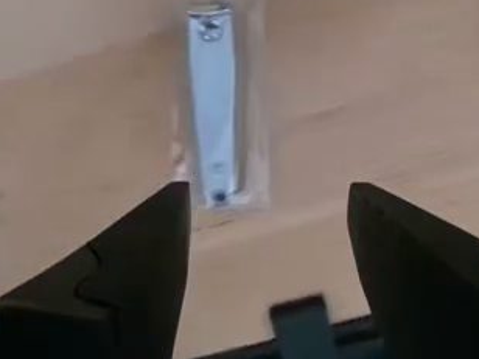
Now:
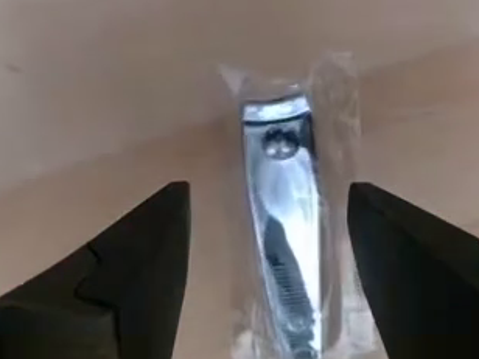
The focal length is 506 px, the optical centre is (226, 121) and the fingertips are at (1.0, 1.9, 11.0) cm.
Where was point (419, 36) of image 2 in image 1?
out of view
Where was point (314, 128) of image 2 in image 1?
[235, 23]
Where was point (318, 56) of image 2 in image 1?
out of view
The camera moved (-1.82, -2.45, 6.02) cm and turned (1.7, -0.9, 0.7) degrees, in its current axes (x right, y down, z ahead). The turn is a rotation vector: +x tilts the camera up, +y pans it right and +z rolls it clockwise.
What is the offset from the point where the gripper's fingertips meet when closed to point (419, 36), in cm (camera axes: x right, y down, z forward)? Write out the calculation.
Same point in image 1: out of view, so can't triangulate
Depth by eye ~ 11.4 cm
Right of the camera = (x - centre x) * depth / focal length = (419 - 226) * 11.4 / 506 = 4.3 cm
Down from the camera = (y - centre y) * depth / focal length = (36 - 121) * 11.4 / 506 = -1.9 cm
From the fingertips = (right, down, depth) - fingertips = (4.3, -1.9, 11.4) - (1.0, 1.9, 11.0) = (3.3, -3.8, 0.4) cm
Would closing now pinch that exact spot? no
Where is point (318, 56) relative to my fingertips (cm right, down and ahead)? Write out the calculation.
Same point in image 1: out of view, so can't triangulate
Depth by eye ~ 11.5 cm
Right of the camera = (x - centre x) * depth / focal length = (318 - 226) * 11.5 / 506 = 2.1 cm
Down from the camera = (y - centre y) * depth / focal length = (56 - 121) * 11.5 / 506 = -1.5 cm
From the fingertips = (right, down, depth) - fingertips = (2.1, -1.5, 11.5) - (1.0, 1.9, 11.0) = (1.1, -3.4, 0.5) cm
Would closing now pinch that exact spot? no
